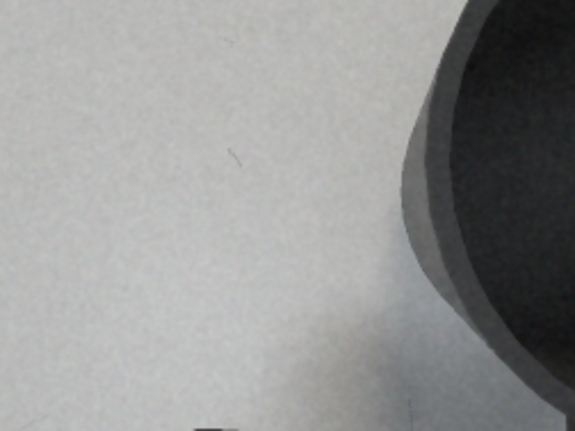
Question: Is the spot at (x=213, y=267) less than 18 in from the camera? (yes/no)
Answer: Yes

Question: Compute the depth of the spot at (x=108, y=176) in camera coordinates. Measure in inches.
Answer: Approximately 8.8 in

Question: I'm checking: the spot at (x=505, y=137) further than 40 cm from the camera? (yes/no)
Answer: No

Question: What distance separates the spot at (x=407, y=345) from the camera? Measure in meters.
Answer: Approximately 0.216 m

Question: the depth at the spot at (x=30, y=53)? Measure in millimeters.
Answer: Approximately 226 mm

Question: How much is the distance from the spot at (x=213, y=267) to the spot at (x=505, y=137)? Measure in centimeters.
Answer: Approximately 7.5 cm

